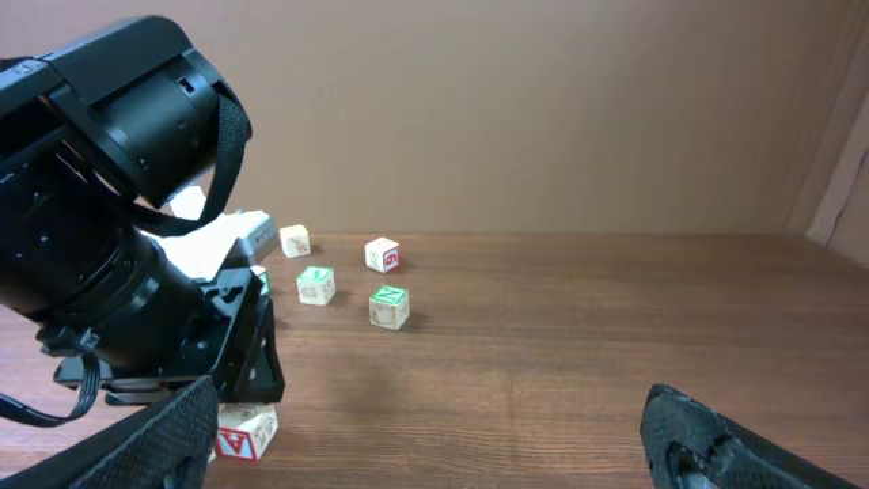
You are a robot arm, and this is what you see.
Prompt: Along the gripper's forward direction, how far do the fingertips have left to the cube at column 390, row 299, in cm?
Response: 29.2 centimeters along the approach axis.

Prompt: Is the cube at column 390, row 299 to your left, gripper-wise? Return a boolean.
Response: true

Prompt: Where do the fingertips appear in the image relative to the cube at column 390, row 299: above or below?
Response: In the image, the fingertips are below the cube at column 390, row 299.

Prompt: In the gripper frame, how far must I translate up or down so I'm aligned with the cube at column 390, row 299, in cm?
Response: Shift 15.4 centimeters down.

